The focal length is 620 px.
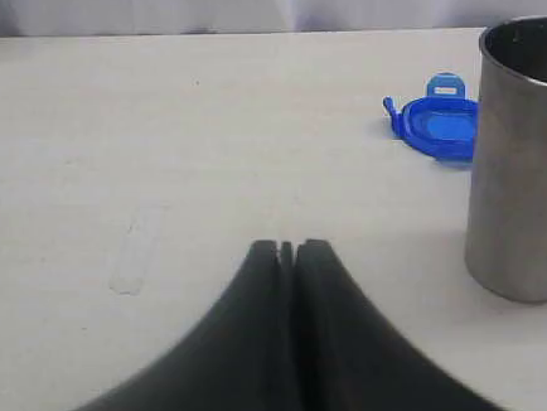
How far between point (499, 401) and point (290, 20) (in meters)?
0.470

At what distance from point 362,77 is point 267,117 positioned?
0.371 ft

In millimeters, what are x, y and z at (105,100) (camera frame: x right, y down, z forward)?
(-149, -93, 551)

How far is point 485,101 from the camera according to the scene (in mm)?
298

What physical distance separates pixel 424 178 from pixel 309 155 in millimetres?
88

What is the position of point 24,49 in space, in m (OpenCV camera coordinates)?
(-0.255, -0.160, 0.640)

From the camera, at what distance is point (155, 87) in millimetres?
568

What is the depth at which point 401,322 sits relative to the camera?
346 mm

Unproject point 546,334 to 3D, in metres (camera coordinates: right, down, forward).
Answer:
(0.146, 0.069, 0.337)

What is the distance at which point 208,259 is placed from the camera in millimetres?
389

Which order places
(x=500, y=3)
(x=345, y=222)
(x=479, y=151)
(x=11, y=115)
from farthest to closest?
(x=500, y=3), (x=11, y=115), (x=345, y=222), (x=479, y=151)

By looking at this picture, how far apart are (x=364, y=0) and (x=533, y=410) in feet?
1.548

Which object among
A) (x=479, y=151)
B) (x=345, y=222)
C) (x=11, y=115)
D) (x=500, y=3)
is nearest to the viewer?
(x=479, y=151)

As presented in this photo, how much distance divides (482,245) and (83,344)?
0.222 meters

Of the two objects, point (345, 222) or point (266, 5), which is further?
point (266, 5)

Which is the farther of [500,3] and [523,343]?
[500,3]

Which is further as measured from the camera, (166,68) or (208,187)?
(166,68)

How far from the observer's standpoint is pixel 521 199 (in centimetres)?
30.9

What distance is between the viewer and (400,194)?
43.3 centimetres

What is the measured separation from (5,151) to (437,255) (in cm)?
33.3

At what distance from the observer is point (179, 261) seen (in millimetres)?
388

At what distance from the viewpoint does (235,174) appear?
1.500 feet

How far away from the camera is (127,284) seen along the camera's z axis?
0.375 metres
